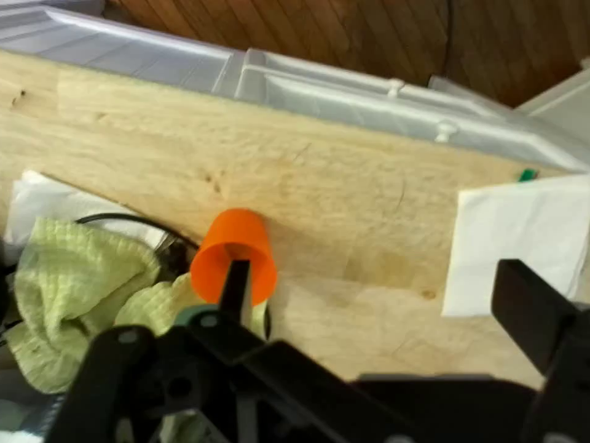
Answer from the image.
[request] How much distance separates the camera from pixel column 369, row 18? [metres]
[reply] around 1.181 metres
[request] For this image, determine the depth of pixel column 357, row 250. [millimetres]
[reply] around 498 millimetres
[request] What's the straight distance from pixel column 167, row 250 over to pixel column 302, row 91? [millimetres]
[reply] around 253 millimetres
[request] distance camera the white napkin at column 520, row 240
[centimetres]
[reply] around 50.7 centimetres
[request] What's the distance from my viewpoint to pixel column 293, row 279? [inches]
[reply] around 20.2 inches
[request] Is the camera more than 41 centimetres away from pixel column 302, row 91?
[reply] yes
